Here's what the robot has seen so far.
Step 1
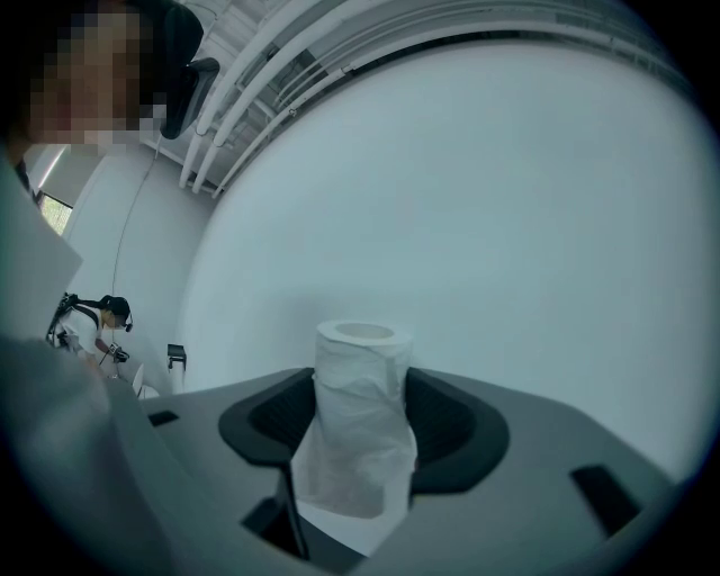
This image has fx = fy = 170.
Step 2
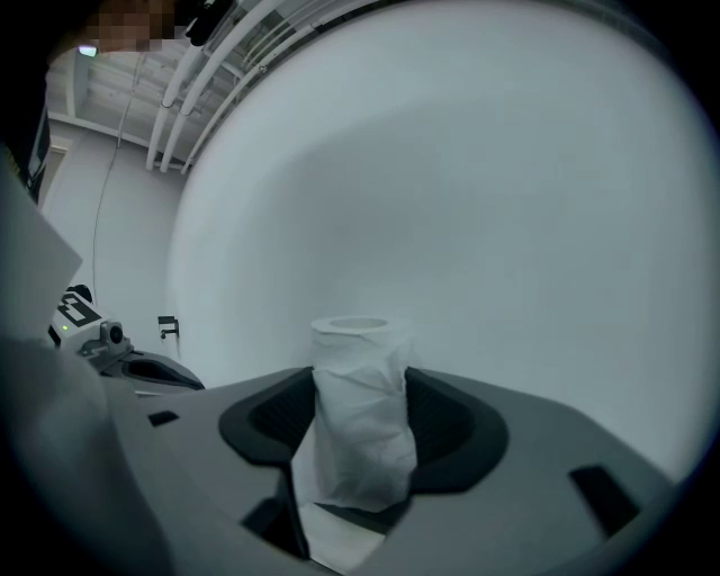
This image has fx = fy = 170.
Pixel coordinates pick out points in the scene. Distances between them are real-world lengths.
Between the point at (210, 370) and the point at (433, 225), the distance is 55 cm.
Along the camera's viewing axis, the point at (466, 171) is 11 cm out.
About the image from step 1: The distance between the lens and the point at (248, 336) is 26 cm.
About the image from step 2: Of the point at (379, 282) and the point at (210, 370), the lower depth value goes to the point at (379, 282).
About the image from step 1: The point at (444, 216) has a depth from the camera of 14 cm.
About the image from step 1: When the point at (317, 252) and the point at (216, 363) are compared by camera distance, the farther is the point at (216, 363).
